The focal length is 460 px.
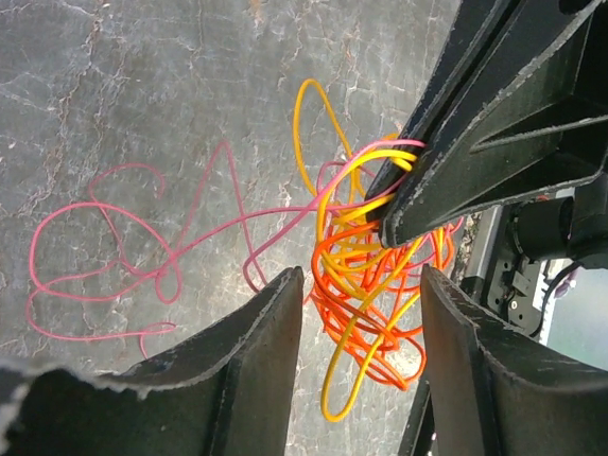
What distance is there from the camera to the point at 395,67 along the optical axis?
1.398 feet

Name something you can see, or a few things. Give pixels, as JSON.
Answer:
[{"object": "pink strand", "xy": [122, 250]}]

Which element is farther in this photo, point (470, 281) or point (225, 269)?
point (470, 281)

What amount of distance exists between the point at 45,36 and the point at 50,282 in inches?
5.83

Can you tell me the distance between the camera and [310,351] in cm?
35.2

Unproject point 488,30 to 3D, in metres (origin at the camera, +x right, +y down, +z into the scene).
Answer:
(0.051, -0.055, 0.120)

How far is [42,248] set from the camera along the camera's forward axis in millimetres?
283

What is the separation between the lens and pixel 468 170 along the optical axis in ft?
0.434

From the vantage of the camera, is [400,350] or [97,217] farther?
[400,350]

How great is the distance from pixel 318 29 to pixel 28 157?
9.38 inches

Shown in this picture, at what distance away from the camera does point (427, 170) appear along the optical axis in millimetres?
125

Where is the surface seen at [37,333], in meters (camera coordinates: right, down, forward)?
(-0.147, 0.059, 0.277)

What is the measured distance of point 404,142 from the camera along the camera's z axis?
0.421ft

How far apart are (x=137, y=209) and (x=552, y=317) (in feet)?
1.466

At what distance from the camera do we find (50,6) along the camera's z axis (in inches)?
11.75

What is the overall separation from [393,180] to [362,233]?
1.9cm

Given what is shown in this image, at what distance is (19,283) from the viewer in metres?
0.276

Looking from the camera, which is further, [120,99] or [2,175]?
[120,99]
